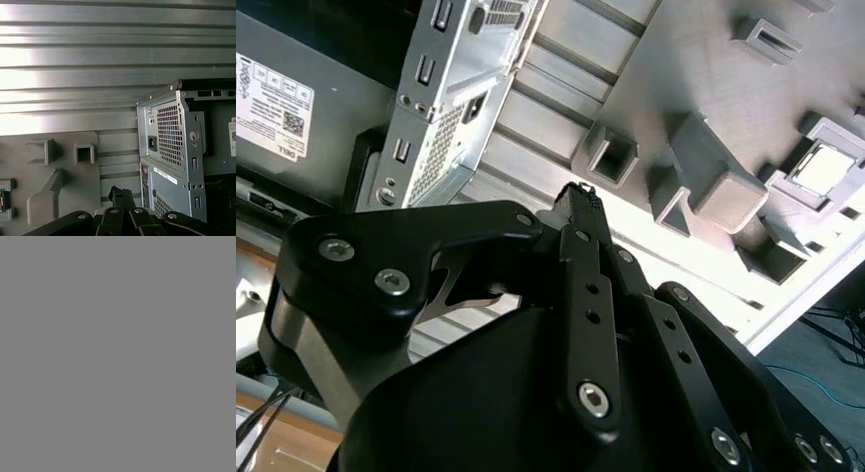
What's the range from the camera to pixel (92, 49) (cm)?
35.6
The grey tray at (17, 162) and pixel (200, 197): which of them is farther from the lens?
grey tray at (17, 162)
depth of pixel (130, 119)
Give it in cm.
36.0
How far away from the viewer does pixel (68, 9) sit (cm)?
35.1
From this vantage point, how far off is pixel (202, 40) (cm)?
39.4
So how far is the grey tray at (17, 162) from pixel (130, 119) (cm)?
20.7
